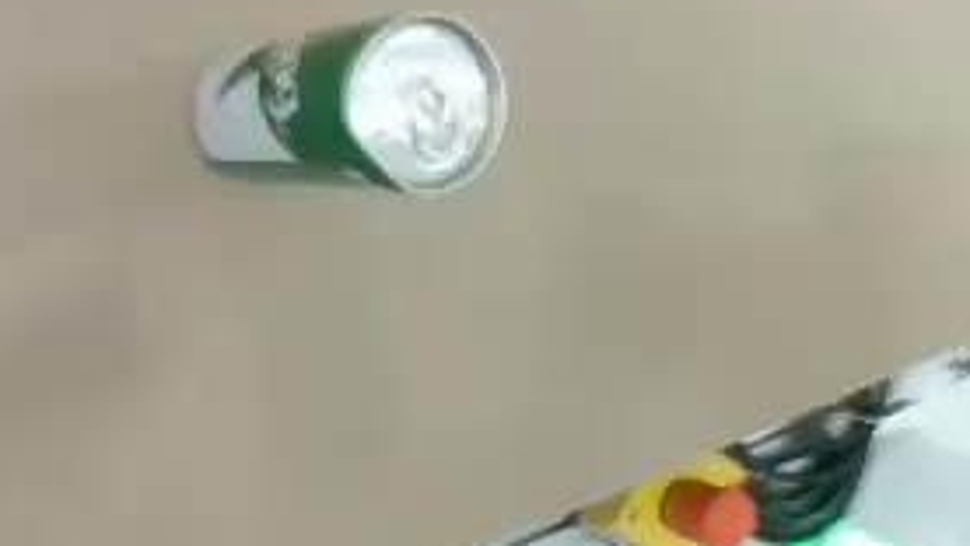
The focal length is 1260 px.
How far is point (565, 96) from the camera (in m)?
0.53
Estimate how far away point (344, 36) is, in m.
0.36
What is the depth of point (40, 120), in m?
0.42
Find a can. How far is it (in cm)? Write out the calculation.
Pixel: (390, 103)
Endpoints: (351, 26), (351, 176)
Size in the image = 176 - 26 = 150 px
True size: about 4.4 cm
Distance from the camera = focal length * true size / size in the image = 1260 * 4.4 / 150 = 37.0 cm
